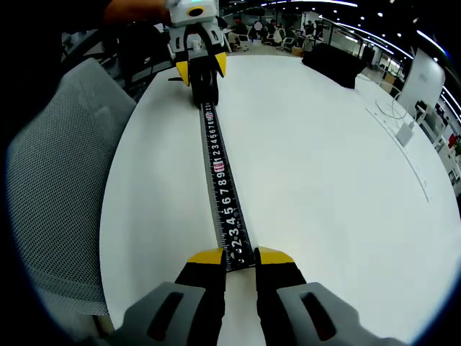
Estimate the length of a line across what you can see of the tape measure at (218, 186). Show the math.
True span ≈ 2.7 cm
Opposite edges: (208, 189), (233, 182)
Span in pixels = √((233 - 208)² + (189 - 182)²) = 26 px
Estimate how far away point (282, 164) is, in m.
0.175
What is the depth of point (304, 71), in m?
0.378
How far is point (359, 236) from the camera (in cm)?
12.1
